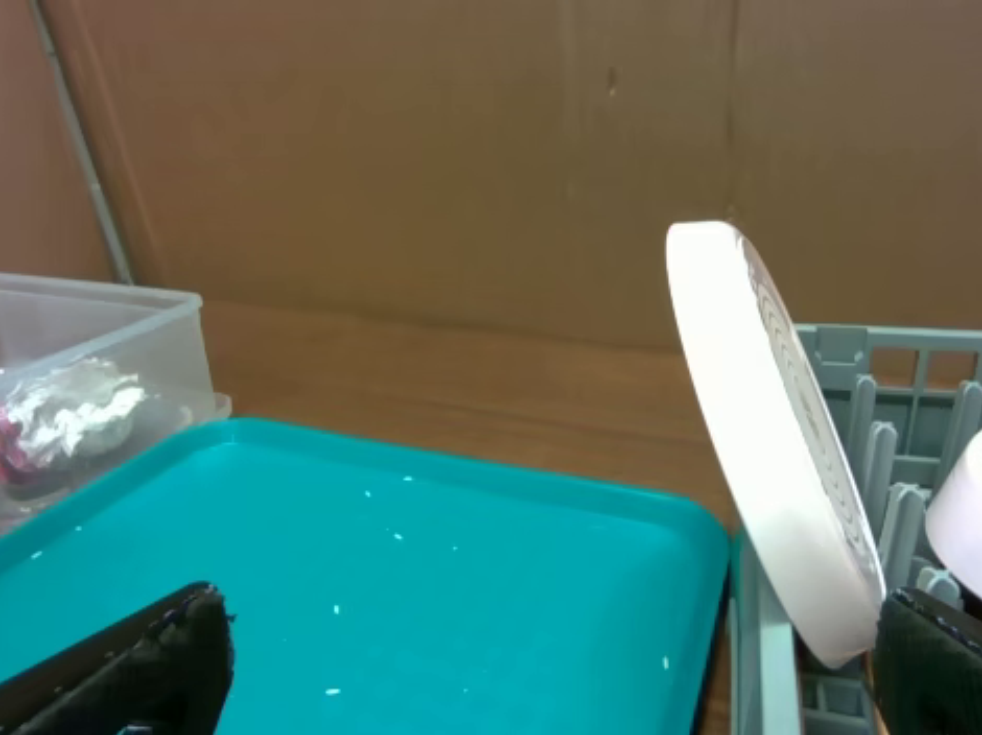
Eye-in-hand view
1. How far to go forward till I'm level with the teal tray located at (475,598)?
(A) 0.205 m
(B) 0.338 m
A
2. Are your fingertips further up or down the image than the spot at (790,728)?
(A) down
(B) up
B
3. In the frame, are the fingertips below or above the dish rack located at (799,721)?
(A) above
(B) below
A
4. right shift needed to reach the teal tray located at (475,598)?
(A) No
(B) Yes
A
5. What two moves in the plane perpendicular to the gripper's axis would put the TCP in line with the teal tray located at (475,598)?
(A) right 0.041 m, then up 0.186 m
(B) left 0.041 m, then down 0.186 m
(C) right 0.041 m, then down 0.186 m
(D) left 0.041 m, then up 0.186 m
B
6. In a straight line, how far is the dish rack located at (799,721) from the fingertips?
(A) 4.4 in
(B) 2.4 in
A
